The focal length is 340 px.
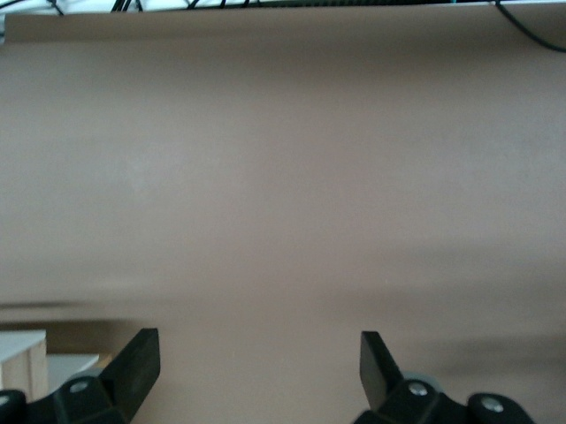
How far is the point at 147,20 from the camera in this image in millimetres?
528

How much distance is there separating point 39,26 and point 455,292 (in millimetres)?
772

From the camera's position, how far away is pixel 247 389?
0.544 m

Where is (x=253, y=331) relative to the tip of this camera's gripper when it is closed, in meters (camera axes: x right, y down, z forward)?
(-0.039, 0.127, 0.376)

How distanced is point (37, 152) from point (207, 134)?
27.7 cm

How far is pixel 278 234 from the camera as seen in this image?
53.0 cm

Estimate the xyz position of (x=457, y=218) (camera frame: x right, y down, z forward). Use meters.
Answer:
(0.262, 0.008, 0.517)

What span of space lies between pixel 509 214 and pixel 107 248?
2.055 ft

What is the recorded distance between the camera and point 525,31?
1.645ft

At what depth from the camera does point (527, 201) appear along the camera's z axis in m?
0.512

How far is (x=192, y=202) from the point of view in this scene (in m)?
0.533

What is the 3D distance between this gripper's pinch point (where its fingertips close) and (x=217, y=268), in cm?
38.6

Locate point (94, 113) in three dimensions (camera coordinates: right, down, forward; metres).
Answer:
(-0.302, -0.158, 0.536)

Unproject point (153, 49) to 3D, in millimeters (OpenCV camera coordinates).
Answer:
(-205, -255, 528)

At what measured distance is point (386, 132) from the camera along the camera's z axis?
51.6cm

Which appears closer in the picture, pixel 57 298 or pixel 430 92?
pixel 430 92

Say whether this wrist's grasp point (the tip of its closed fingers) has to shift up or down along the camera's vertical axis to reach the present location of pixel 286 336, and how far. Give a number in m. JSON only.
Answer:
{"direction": "down", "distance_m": 0.135}

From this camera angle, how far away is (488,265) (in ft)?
1.706

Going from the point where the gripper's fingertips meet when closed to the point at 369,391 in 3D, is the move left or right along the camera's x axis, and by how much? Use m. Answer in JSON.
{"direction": "right", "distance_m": 0.044}

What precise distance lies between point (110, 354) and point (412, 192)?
0.544 metres

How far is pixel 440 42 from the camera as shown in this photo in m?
0.509

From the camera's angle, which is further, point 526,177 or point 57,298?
point 57,298

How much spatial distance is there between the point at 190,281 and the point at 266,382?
0.202 m

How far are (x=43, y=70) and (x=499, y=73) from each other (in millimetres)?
703
